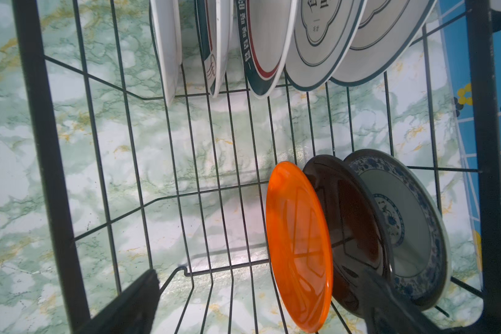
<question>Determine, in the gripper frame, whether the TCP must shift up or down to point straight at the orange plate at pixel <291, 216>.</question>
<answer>Shift down.</answer>
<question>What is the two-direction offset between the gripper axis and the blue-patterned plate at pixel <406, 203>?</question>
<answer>It's 5.6 in right and 1.2 in down.</answer>
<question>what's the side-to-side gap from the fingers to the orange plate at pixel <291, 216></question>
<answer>It's 1.5 in right.</answer>
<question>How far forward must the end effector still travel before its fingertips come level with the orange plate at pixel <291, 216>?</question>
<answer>Around 4.0 in to go.</answer>
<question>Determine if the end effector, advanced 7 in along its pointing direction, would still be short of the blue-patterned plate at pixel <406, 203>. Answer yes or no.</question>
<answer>No</answer>
